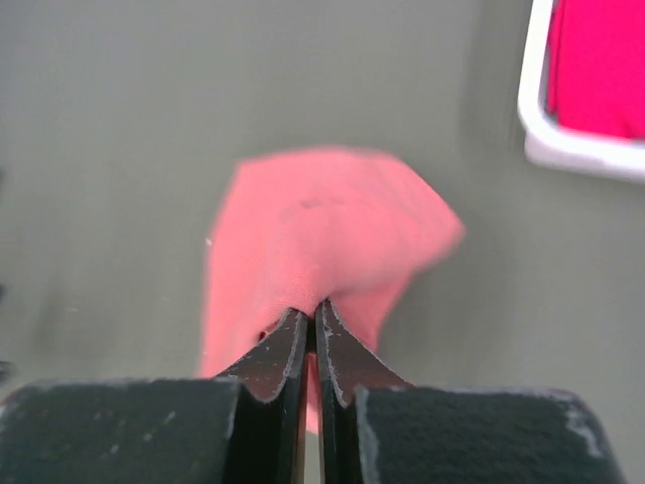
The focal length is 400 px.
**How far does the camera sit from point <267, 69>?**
It's about 43.2 cm away.

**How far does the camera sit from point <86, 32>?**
It's about 47.4 cm away.

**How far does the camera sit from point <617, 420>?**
It's about 32.2 cm away.

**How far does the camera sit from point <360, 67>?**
It's about 41.9 cm away.

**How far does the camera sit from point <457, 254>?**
It's about 36.6 cm away.

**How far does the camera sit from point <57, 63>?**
It's about 47.0 cm away.

